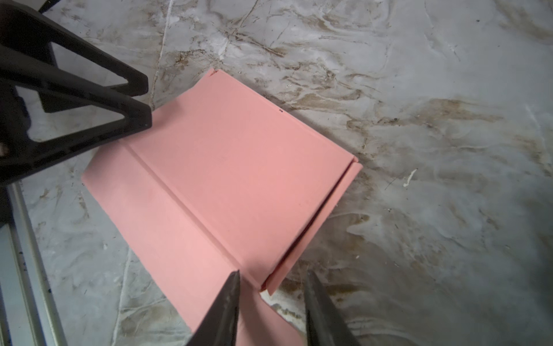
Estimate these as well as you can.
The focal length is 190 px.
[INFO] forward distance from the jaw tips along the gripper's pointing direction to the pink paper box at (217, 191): 1.8 inches
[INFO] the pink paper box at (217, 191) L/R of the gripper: left
